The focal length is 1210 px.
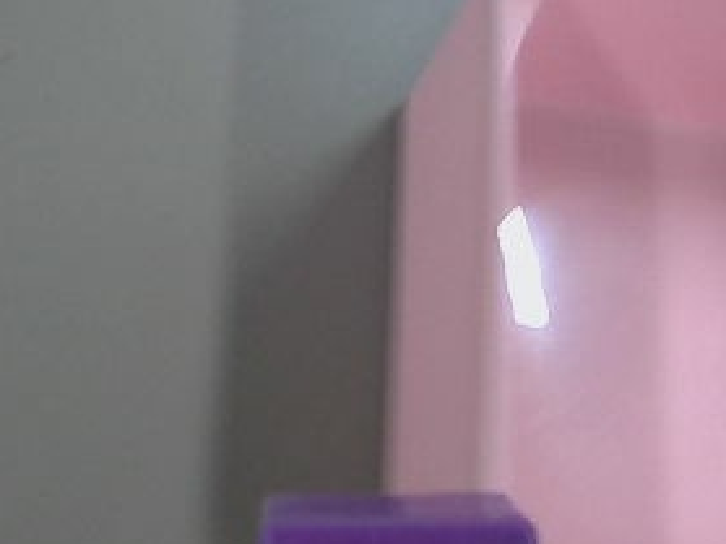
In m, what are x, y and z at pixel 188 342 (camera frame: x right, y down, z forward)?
(-0.055, 0.022, 0.382)

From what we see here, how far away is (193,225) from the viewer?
39.3 cm

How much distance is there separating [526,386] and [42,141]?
0.585ft

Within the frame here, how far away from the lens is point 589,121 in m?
0.444

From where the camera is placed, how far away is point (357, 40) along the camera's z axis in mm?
428

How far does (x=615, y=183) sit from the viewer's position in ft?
1.442

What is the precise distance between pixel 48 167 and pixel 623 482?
216mm

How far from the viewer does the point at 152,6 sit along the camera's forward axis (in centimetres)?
40.9

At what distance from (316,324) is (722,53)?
166 millimetres

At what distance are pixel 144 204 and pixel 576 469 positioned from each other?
0.167 meters

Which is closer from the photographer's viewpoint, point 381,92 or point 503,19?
point 503,19

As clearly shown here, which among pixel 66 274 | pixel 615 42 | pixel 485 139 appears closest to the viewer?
pixel 485 139

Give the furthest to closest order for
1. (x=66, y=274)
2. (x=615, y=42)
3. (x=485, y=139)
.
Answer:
1. (x=615, y=42)
2. (x=66, y=274)
3. (x=485, y=139)

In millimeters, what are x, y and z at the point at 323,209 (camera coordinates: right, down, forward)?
(-13, -21, 408)

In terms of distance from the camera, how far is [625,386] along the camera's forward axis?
16.47 inches

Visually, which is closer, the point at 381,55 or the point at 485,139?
the point at 485,139

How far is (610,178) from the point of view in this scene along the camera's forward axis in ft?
1.442

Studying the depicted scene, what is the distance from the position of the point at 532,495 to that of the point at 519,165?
0.115 m

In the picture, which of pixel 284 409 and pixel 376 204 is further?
pixel 376 204

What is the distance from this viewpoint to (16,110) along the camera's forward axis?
15.21 inches

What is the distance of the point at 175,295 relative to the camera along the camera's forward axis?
0.385m

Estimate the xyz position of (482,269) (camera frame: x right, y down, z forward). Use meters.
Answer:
(0.033, -0.001, 0.337)

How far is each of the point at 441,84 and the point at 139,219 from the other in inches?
4.22
